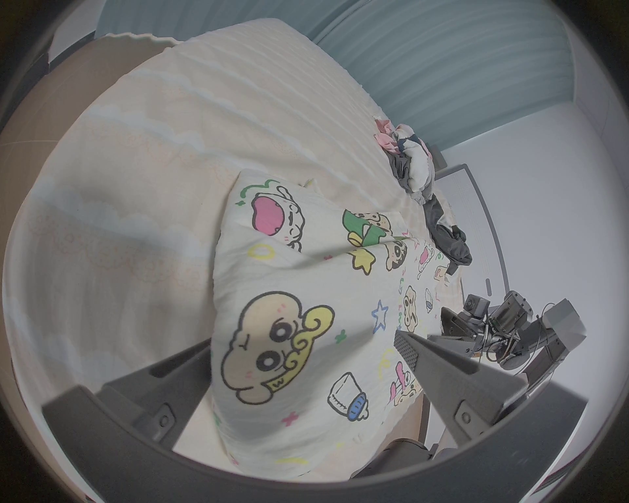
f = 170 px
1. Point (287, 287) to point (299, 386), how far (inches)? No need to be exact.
2 in
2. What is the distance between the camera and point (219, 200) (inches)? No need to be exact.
4 in
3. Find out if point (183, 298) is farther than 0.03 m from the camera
yep
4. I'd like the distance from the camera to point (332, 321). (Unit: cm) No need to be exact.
8 cm
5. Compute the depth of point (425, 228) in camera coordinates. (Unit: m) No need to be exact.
0.56 m
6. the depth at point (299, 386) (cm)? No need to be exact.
7 cm
